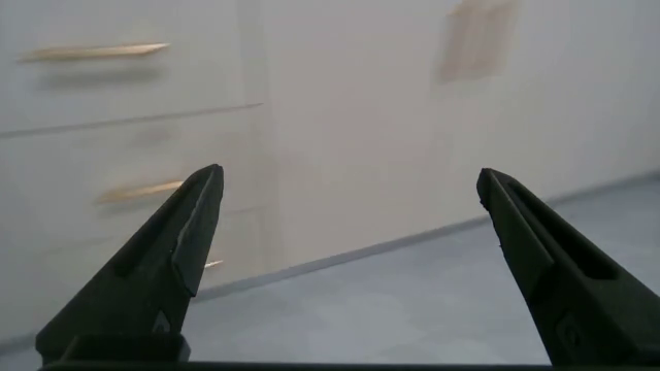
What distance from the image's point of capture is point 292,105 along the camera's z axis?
0.60 metres

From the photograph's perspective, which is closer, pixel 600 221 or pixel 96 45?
pixel 96 45

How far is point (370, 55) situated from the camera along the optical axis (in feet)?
1.96

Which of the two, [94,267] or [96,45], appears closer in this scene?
[96,45]

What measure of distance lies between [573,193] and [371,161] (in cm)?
86.2

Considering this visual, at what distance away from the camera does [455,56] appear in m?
0.66

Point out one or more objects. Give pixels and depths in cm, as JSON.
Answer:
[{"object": "drawer column", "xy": [114, 113], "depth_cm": 49.9}]

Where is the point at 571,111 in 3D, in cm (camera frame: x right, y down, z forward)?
(67.0, -20.0, 92.1)

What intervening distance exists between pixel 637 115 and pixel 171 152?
4.465 feet

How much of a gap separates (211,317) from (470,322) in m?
0.65

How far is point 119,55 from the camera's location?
452mm

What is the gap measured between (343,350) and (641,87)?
44.00 inches

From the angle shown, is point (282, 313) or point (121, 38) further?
point (282, 313)

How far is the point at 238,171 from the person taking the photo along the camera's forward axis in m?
0.64

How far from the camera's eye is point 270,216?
747mm

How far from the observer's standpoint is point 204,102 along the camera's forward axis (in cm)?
54.0

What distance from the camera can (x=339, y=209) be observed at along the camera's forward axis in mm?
821

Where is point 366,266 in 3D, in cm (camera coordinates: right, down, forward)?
(11.1, 23.9, 97.8)
